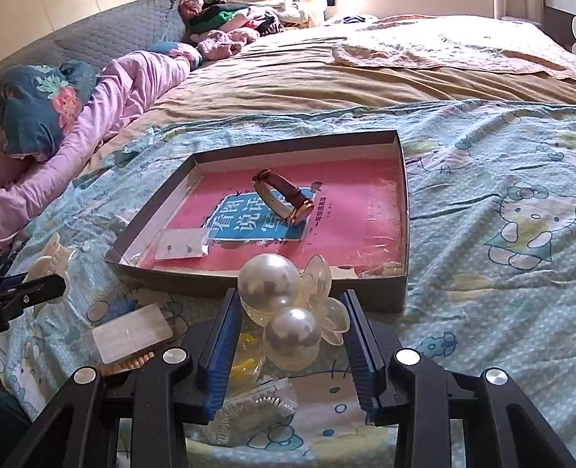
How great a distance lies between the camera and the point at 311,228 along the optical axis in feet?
1.006

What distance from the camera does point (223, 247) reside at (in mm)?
319

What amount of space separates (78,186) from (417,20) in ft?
5.118

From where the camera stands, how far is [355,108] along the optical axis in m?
0.483

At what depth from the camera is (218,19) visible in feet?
5.552

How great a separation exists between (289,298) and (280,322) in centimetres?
1.1

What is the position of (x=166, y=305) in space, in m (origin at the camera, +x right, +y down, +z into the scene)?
(-0.120, 0.071, 0.282)

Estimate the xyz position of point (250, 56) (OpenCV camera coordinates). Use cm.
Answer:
(-16.5, -77.8, 118.4)

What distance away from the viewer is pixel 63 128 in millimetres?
617

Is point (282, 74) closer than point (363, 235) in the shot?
No

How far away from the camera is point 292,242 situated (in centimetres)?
29.8

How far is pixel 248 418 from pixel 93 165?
0.834 metres

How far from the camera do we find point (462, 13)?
175.0 cm

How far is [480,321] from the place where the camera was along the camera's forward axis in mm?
186

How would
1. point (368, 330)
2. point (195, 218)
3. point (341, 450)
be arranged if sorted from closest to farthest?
point (368, 330)
point (341, 450)
point (195, 218)

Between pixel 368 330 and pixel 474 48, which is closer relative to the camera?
pixel 368 330

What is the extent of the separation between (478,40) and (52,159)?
4.376ft

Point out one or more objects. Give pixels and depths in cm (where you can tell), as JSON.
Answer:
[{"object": "watch", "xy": [283, 194], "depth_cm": 28.8}, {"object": "small earring card", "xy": [183, 244], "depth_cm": 32.1}, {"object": "pink booklet", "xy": [359, 189], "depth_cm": 33.3}, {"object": "clear packet", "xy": [258, 414]}, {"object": "cartoon-print bedspread", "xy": [544, 219], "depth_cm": 21.7}, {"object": "clear flat case", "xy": [133, 339]}]
